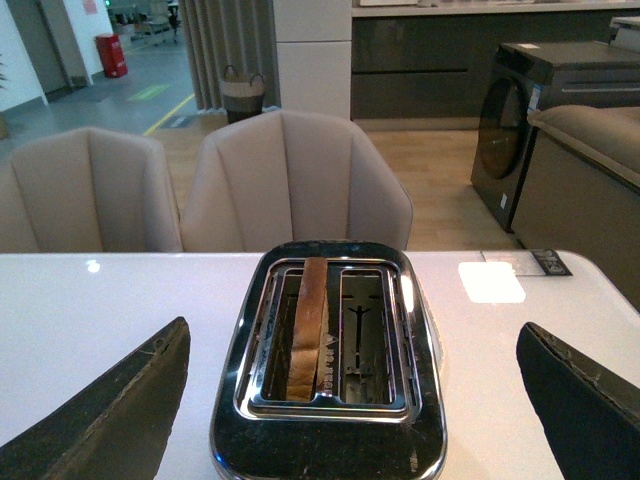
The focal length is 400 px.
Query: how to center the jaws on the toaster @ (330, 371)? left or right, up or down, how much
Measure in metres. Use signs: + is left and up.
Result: 0.001, -0.142
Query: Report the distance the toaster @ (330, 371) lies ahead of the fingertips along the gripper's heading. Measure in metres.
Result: 0.117
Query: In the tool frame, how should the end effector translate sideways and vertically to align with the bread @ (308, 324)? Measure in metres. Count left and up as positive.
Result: 0.016, -0.114
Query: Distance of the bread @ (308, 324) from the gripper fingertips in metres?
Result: 0.175
